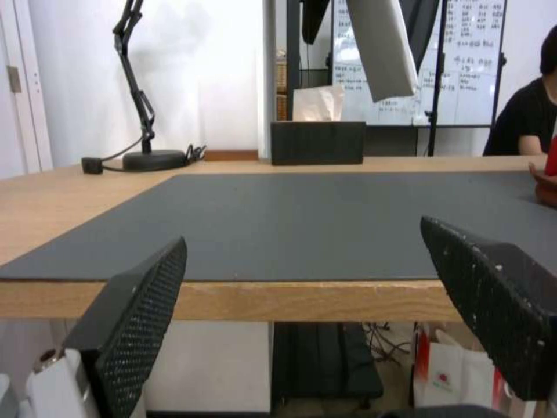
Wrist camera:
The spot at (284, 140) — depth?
69.2 centimeters
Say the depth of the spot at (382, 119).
255.2 centimeters
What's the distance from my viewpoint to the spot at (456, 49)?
245.1 centimeters
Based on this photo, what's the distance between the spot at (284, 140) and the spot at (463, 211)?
43.7 centimeters
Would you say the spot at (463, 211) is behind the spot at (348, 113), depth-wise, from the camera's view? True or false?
False
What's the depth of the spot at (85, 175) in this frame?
60.3 centimeters
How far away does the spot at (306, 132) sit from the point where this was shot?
69.2 centimeters
